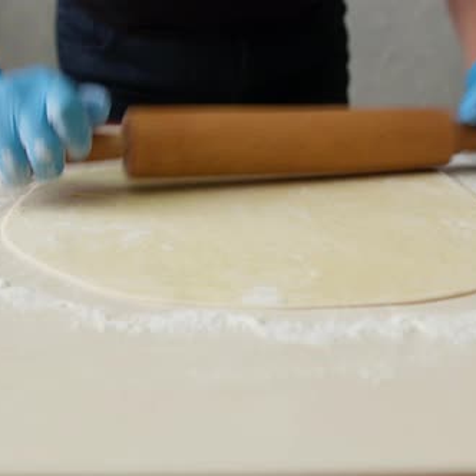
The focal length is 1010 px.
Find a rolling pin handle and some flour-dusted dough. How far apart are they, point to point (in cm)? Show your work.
Rolling pin handle: pixel (106, 144), depth: about 89.0 cm
Flour-dusted dough: pixel (270, 241), depth: about 77.2 cm
Gap across the image: about 16.5 cm
Depth gap = 89.0 - 77.2 = 11.8 cm
Straight-line distance = sqrt(gap across the image^2 + depth gap^2) = sqrt(16.5^2 + 11.8^2) = 20.3 cm
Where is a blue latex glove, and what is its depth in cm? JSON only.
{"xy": [3, 112], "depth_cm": 82.5}
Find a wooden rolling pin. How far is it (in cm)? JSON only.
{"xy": [284, 141], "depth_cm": 91.0}
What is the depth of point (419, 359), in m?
0.638
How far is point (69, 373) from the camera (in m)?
0.623
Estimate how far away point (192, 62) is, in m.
1.062
